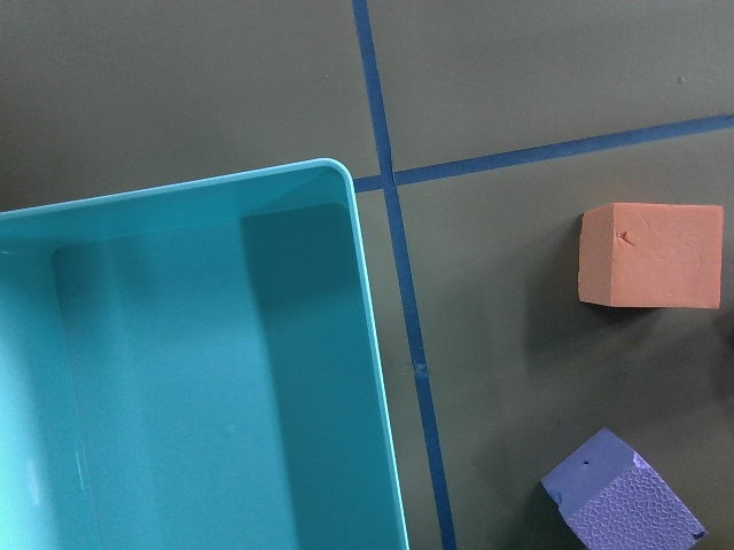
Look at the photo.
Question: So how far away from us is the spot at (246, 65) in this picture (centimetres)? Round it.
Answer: 37 centimetres

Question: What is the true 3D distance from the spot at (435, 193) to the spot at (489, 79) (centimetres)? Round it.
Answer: 9 centimetres

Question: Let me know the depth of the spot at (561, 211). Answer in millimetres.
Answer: 368 millimetres

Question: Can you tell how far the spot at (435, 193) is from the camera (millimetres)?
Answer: 372 millimetres

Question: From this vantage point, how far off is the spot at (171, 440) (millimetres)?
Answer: 385 millimetres

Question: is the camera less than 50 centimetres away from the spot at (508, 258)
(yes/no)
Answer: Yes

